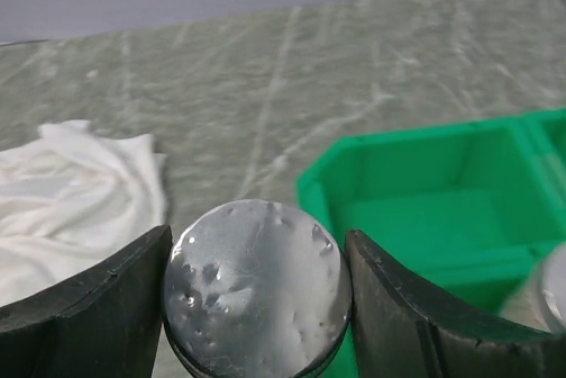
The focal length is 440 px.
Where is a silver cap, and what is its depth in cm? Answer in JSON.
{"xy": [257, 280], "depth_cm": 12.9}
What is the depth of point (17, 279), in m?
0.377
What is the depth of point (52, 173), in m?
0.457
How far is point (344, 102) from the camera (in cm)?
48.6
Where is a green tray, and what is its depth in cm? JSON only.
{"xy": [469, 201], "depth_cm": 39.1}
